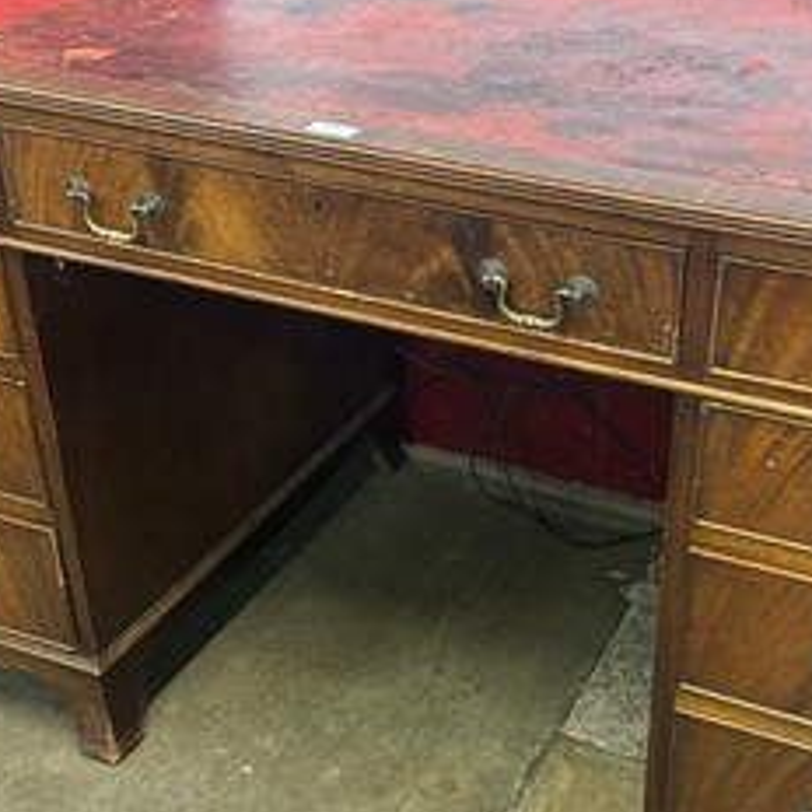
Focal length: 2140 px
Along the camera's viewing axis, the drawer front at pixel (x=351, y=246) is 1.9 m out.
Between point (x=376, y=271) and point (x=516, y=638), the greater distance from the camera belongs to point (x=516, y=638).
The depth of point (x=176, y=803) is 2.3 m.
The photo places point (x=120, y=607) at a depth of 2.3 m.
